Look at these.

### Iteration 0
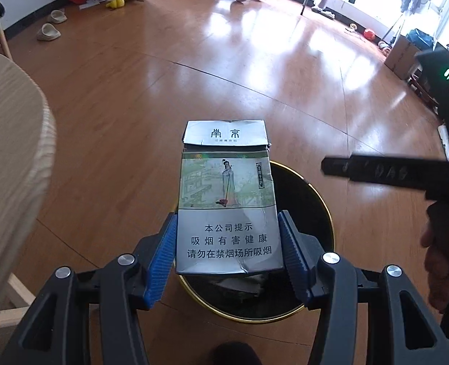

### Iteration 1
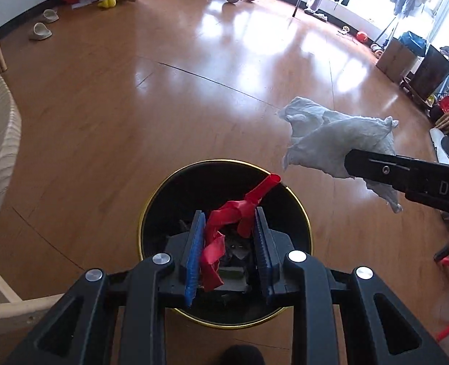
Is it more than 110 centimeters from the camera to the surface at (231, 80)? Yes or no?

No

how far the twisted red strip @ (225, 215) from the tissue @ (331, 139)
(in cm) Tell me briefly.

roughly 9.7 centimeters

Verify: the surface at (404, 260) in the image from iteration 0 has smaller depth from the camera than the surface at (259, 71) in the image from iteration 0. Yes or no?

Yes

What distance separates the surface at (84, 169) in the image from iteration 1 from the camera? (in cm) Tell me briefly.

54.0 centimeters, roughly.

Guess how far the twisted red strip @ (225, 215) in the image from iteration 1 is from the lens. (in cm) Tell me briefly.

Maybe 11.2 centimeters.

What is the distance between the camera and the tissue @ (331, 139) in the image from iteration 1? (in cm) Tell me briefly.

Maybe 14.8 centimeters.

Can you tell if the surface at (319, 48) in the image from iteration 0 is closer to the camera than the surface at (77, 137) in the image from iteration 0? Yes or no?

No

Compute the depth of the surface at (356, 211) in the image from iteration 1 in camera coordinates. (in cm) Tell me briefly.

67.9 centimeters.

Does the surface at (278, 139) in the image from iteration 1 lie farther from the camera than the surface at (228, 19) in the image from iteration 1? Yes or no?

No

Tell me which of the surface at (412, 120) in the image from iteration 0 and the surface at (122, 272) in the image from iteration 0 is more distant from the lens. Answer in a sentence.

I think the surface at (412, 120) in the image from iteration 0.

